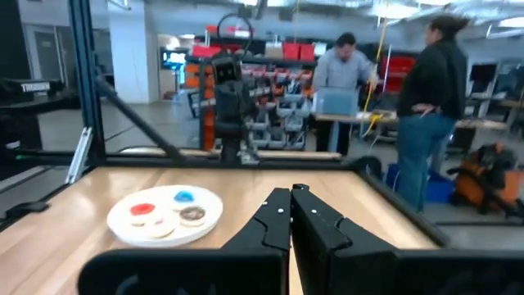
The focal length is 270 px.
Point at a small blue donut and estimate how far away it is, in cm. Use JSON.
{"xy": [184, 197], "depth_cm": 52.7}
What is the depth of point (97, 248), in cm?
39.3
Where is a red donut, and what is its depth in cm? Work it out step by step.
Location: (144, 208)
Edges: (130, 209), (153, 209)
Apparent size = 153 − 130 = 23 px
Real size ≈ 3.8 cm
Depth = focal length × real size ÷ apparent size = 270 × 3.8 ÷ 23 = 44.6 cm
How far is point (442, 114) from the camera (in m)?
1.541
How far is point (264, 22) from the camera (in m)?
4.408
